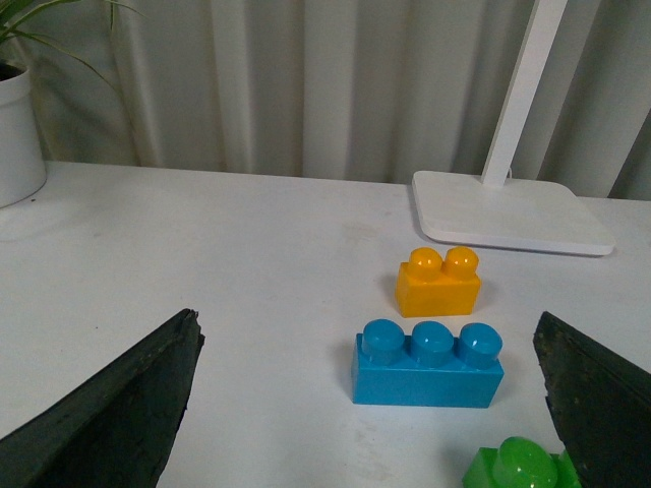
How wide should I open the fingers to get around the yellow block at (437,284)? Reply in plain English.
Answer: For the yellow block at (437,284), the width is 70 mm.
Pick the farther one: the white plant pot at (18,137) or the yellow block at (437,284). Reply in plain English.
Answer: When the white plant pot at (18,137) and the yellow block at (437,284) are compared by camera distance, the farther is the white plant pot.
